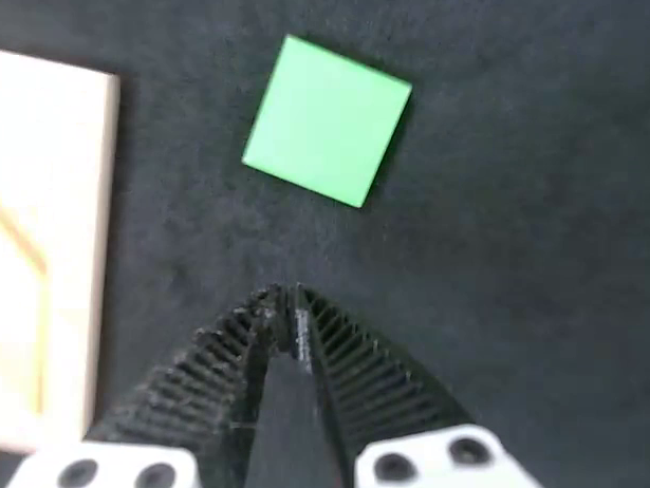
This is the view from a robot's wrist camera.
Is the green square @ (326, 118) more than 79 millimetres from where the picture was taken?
yes

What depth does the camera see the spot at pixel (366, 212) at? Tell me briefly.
About 149 millimetres.

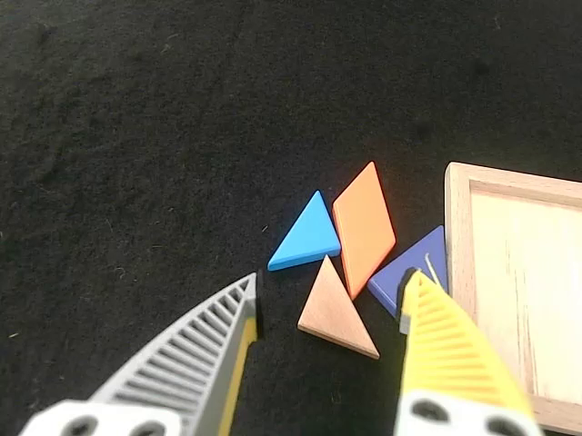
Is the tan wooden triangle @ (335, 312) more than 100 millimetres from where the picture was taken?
yes

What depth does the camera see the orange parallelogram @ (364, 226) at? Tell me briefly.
About 191 millimetres.

